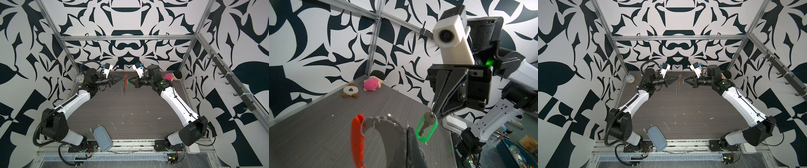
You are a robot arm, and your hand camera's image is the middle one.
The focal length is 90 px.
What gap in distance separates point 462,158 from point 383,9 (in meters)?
0.95

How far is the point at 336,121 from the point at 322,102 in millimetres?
129

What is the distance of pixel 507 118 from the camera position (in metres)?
0.37

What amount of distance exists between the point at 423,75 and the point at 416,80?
0.216ft

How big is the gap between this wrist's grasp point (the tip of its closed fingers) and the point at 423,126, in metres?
0.04

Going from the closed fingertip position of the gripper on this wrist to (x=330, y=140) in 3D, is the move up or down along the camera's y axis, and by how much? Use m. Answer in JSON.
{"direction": "down", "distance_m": 0.158}

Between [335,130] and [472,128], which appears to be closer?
[335,130]

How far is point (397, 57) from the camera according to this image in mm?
744

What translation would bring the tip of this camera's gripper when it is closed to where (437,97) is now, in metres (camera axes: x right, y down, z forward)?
(0.045, -0.028, 0.041)

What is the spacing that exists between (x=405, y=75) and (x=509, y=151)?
786mm

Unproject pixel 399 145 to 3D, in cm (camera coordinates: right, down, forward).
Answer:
(-0.6, 4.6, 7.1)

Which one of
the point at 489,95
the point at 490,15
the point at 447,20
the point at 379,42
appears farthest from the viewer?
the point at 379,42

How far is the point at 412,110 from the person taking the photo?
2.115ft

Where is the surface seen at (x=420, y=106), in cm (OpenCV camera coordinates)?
(9.8, 18.2, 71.2)

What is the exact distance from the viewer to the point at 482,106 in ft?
0.50

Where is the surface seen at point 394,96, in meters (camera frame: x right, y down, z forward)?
(-0.090, 0.110, 0.701)

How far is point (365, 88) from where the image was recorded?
64.1 cm

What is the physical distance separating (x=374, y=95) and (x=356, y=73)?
240mm

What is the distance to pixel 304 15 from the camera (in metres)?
0.32

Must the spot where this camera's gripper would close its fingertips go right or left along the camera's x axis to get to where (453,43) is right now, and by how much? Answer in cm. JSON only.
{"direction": "right", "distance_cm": 6.4}

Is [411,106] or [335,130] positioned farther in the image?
[411,106]

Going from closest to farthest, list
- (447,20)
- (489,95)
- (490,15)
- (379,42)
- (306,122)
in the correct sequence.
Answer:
1. (447,20)
2. (489,95)
3. (306,122)
4. (490,15)
5. (379,42)

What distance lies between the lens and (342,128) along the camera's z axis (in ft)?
1.30

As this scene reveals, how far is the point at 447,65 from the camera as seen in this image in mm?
173

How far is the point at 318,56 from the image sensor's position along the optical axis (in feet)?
1.36

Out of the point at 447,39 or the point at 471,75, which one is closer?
the point at 447,39

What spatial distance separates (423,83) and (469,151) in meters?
0.46
